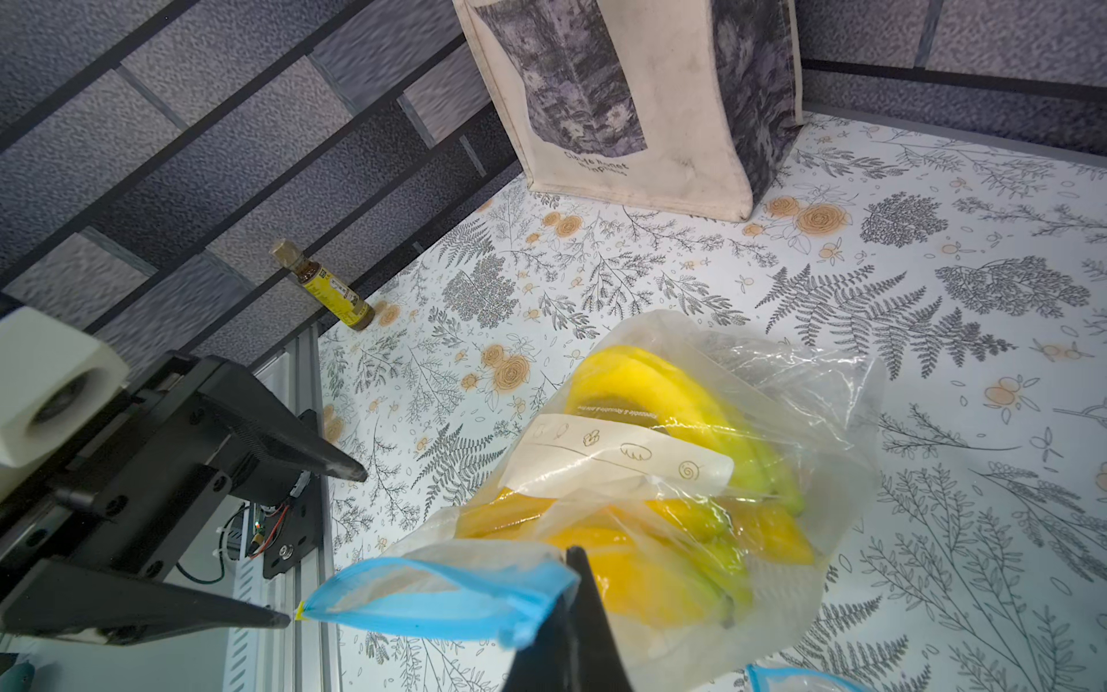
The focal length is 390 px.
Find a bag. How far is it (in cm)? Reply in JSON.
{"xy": [647, 97], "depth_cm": 36.0}
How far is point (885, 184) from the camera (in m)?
0.374
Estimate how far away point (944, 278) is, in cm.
30.7
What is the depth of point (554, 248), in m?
0.528
